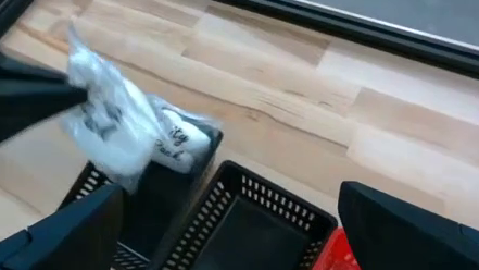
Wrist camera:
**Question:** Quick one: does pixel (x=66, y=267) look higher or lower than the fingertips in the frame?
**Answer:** lower

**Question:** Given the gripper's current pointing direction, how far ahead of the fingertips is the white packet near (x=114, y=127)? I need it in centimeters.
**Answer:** 15.1

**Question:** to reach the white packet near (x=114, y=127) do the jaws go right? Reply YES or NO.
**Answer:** NO

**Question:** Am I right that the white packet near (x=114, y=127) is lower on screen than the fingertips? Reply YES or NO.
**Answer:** NO

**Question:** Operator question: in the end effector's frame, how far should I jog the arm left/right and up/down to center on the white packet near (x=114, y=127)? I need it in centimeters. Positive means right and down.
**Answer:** -7.8, 2.6

